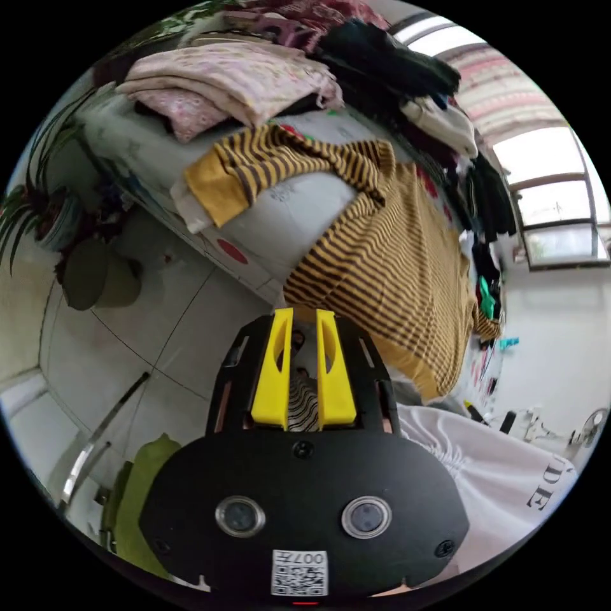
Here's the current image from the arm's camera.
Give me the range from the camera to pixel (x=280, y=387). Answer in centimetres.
~7.1 centimetres
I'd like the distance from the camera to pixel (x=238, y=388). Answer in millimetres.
~69 millimetres
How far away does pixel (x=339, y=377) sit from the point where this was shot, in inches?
~3.0 inches
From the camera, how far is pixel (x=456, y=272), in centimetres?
~41.5 centimetres
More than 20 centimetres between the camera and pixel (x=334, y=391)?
No
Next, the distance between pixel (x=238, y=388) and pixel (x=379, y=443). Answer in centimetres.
~5.9 centimetres
